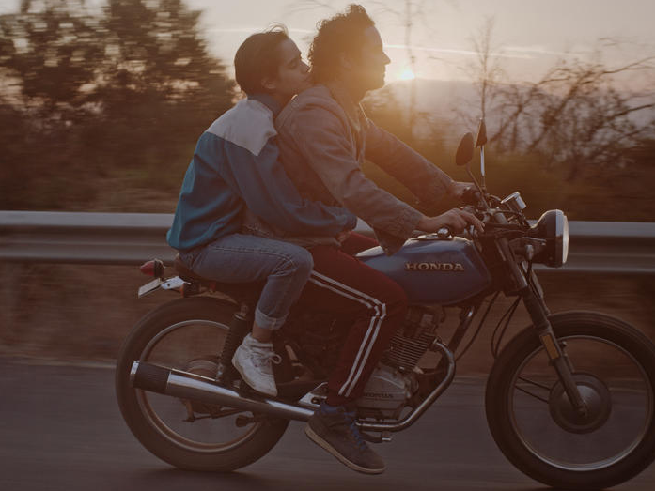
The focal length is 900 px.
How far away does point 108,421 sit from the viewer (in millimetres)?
4156

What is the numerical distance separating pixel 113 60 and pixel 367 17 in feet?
14.8

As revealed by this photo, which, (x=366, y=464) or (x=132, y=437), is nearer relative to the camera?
(x=366, y=464)

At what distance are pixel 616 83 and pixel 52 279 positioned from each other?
3979 mm

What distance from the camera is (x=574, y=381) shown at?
3.37 meters

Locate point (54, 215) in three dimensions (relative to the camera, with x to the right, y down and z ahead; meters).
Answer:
(-1.55, -0.17, 5.09)

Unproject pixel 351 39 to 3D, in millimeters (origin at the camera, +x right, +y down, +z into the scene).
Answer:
(88, -740, 3236)

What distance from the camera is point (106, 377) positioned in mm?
4715

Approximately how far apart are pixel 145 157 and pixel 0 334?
1.91m

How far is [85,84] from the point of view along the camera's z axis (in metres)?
7.27

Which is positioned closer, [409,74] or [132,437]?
[132,437]

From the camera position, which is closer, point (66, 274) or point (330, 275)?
point (330, 275)

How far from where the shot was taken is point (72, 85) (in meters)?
7.23

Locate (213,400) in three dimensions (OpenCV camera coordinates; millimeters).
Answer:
(-434, 592, 3440)

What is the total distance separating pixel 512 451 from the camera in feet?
11.2

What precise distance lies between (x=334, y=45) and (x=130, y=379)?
1489 mm

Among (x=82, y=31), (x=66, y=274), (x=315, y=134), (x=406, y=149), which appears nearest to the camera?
(x=315, y=134)

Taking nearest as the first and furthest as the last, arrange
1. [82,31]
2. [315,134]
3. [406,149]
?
[315,134] < [406,149] < [82,31]

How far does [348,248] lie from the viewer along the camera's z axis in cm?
369

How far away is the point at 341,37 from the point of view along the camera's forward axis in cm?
323

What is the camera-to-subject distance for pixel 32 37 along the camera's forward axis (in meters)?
7.25

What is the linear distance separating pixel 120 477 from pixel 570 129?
4.05 meters

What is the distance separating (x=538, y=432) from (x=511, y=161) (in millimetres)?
2822
